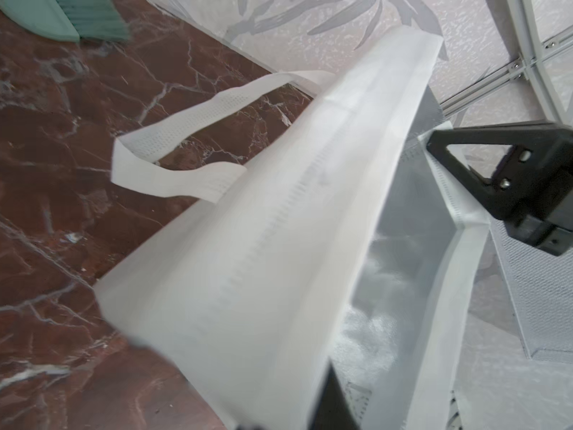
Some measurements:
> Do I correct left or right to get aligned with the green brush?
Left.
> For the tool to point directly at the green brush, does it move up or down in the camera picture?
Up.
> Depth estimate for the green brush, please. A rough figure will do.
29 centimeters.
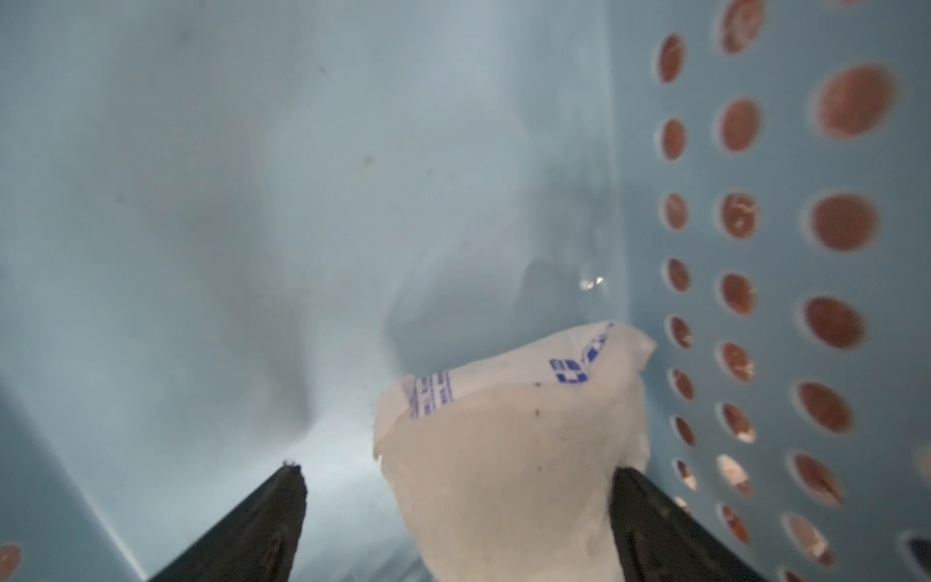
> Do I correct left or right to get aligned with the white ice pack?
Right.
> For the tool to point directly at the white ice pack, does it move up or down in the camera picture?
Up.
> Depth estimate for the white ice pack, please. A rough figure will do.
8 centimeters.
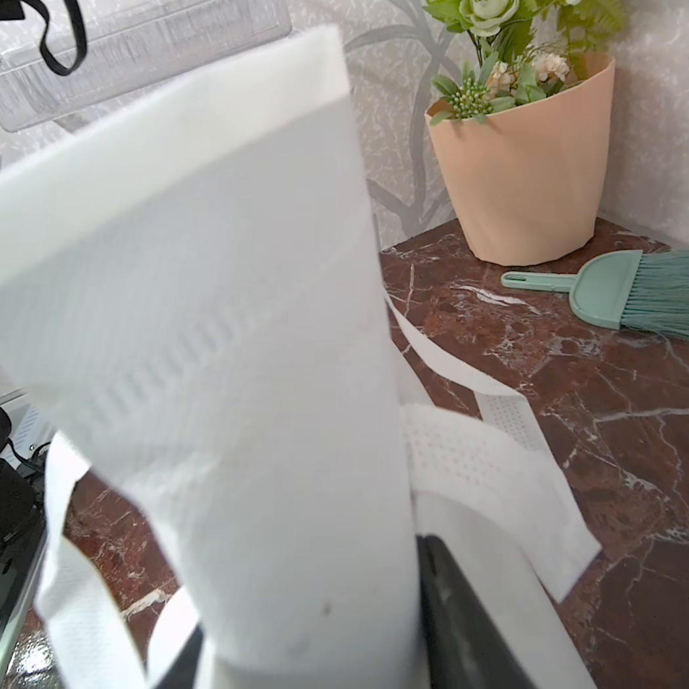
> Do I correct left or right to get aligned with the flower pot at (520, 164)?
Right.
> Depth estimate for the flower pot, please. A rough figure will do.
45 centimeters.
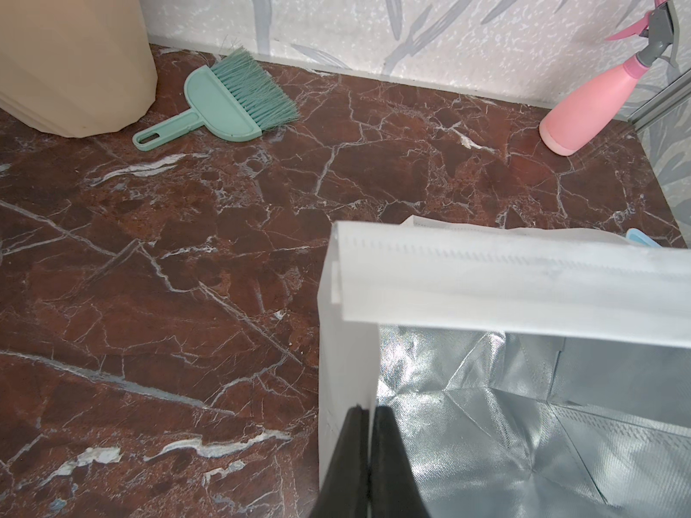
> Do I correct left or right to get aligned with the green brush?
Left.
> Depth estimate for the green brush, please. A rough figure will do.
39 centimeters.
